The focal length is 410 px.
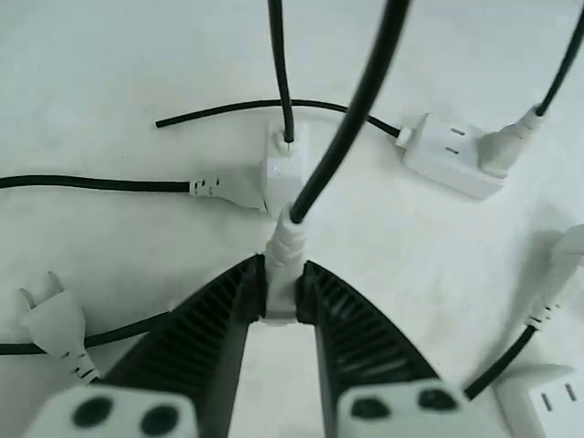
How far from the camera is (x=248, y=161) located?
0.221m

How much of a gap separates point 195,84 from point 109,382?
0.188 meters

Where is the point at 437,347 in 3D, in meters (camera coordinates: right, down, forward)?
(0.070, 0.063, 0.195)

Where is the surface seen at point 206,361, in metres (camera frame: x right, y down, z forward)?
(-0.017, 0.032, 0.089)

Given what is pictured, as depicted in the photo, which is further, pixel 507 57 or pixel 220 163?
pixel 507 57

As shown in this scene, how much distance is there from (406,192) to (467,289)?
0.057 metres

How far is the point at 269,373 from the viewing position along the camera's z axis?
185mm

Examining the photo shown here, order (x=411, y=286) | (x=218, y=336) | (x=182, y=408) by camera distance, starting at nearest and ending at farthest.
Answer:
1. (x=182, y=408)
2. (x=218, y=336)
3. (x=411, y=286)

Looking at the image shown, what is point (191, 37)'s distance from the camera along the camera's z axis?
246mm

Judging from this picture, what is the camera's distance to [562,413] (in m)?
0.170

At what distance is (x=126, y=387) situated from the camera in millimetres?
79

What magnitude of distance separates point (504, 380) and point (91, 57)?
0.889 feet

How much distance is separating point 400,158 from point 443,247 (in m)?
0.053

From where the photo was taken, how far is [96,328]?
7.31 inches

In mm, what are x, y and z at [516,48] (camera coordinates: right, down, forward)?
(146, -105, 265)

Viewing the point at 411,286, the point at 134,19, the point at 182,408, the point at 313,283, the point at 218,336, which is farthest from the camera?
the point at 134,19

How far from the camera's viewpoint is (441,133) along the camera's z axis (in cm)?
21.1

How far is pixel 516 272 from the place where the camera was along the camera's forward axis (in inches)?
8.30

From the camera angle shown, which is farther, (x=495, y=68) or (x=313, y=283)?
(x=495, y=68)

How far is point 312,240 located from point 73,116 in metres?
0.144

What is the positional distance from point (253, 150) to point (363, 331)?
0.144 metres

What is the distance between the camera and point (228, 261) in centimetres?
20.0
